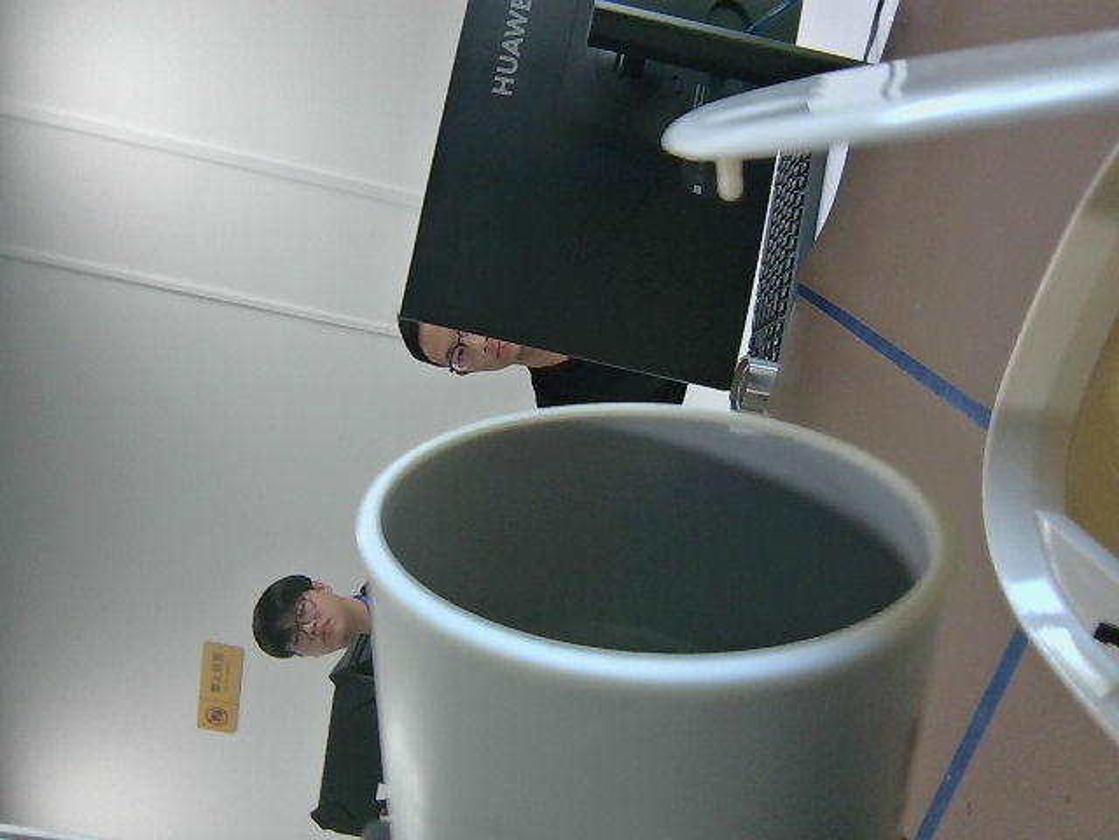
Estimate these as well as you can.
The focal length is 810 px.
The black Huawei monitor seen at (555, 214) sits 29 inches from the camera.
